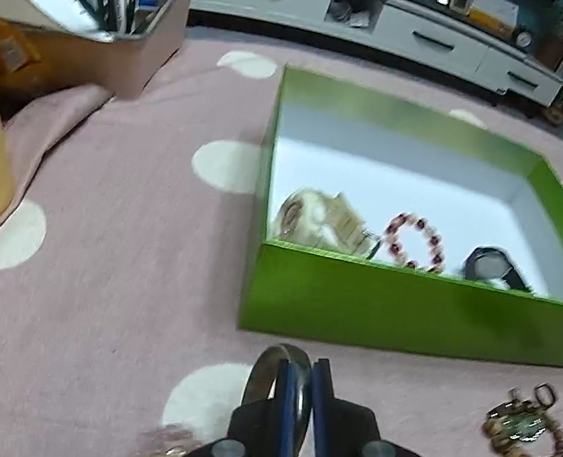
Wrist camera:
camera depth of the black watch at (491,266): 29.3 cm.
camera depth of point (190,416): 18.4 cm.
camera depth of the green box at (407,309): 20.7 cm.
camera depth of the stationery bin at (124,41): 32.0 cm.
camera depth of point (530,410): 21.9 cm.
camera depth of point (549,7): 181.9 cm.
